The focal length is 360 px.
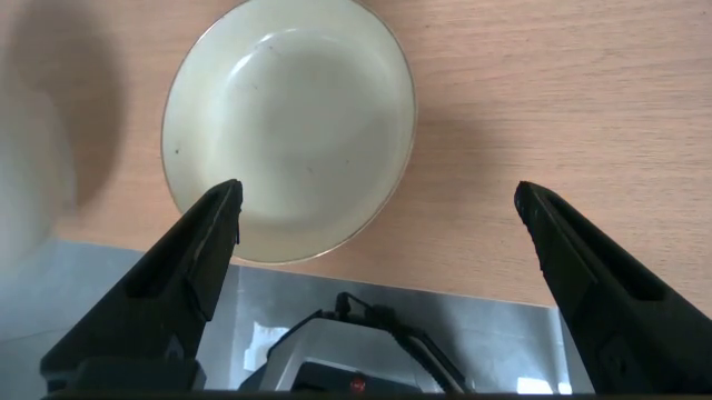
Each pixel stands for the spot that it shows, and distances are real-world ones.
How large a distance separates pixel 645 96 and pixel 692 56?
0.026m

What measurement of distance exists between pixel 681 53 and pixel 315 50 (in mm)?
186

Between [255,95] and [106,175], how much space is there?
0.131 meters

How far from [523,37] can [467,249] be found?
0.382 feet

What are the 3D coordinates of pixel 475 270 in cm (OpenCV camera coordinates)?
(6.1, 3.5, 18.4)

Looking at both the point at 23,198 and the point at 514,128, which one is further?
the point at 23,198

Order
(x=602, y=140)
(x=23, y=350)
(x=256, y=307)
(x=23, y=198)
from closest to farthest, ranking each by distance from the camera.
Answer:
(x=602, y=140), (x=23, y=198), (x=23, y=350), (x=256, y=307)

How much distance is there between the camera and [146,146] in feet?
0.835

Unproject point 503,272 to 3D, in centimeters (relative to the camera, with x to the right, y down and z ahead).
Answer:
(7.3, 3.6, 18.0)

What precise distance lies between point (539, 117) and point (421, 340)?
0.649 meters

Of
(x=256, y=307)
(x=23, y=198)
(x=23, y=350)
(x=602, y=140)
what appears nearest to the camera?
(x=602, y=140)

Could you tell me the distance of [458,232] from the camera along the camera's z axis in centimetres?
18.9

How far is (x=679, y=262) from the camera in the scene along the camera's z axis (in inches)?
6.36

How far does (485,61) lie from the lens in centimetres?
19.6

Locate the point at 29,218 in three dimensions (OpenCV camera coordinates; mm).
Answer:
(-251, 14, 279)

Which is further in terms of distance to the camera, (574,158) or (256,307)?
(256,307)

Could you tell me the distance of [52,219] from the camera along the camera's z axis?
272mm

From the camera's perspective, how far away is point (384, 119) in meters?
0.208

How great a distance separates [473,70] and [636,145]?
0.086m

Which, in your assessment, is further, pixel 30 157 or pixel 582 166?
pixel 30 157

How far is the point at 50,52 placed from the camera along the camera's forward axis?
297 millimetres

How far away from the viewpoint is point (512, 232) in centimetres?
18.2

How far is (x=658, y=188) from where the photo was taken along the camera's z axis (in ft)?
0.549
